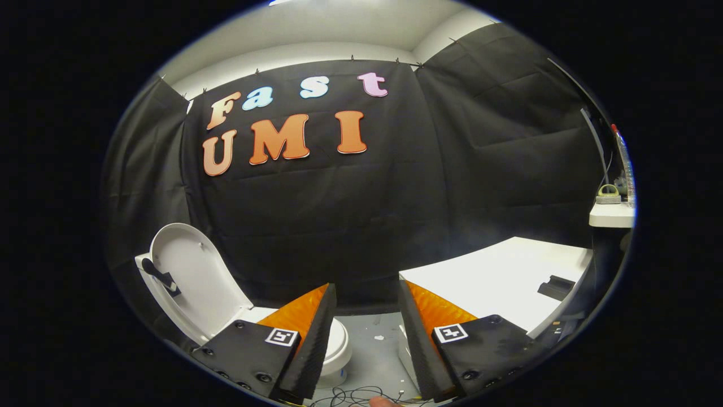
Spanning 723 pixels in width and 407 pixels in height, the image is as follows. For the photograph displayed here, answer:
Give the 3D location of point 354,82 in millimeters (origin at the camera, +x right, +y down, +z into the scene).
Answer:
(-89, -1086, 1046)

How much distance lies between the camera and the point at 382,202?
110.2 cm

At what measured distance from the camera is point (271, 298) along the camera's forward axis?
1.087 m

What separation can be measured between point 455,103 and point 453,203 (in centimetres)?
81.3

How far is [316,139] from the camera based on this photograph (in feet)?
3.417

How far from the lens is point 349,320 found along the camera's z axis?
933mm

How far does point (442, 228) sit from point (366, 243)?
1.641 feet

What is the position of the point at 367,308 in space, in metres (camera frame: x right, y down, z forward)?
(0.010, 0.748, 1.081)

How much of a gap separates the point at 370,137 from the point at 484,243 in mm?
1038

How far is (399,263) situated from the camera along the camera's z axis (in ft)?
3.683

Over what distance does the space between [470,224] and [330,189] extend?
900 millimetres

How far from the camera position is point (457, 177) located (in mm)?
1054

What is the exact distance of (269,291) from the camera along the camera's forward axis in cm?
108.0

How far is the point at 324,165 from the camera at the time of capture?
105.7 cm
